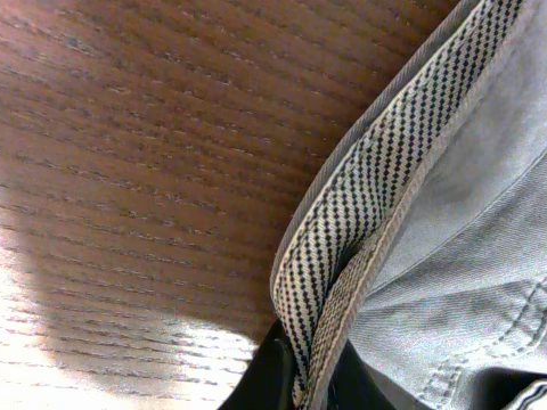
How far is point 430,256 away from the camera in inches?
3.52

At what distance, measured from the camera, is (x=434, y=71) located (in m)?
0.073

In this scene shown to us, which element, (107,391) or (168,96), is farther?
(107,391)

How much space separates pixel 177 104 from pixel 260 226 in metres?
0.031

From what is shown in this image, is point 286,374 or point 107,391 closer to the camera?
point 286,374

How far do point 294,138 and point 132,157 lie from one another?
0.032 meters

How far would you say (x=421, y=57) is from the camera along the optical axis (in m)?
0.072

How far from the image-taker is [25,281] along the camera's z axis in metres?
0.078

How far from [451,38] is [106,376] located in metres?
0.108

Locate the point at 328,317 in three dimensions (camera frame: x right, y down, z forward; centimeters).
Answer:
(1.2, 2.4, 7.8)

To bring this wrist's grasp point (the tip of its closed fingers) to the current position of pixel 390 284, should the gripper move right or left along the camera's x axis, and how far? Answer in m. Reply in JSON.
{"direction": "right", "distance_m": 0.022}

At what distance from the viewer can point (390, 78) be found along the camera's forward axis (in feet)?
0.252

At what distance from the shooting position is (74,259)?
7.8 centimetres

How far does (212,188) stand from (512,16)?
0.072 metres

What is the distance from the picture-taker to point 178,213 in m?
0.079

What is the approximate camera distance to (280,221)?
8.5cm

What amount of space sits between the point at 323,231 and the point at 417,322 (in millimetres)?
41

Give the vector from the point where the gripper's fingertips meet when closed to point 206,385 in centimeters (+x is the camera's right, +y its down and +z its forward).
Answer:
(-2.5, 1.3, 0.3)

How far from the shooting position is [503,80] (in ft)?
0.252

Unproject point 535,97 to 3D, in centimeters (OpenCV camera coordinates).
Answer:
(6.0, -2.5, 8.0)

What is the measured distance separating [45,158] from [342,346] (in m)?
0.065

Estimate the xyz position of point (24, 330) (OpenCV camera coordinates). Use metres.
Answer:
(-0.052, 0.027, 0.082)

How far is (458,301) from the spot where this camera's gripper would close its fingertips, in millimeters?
43
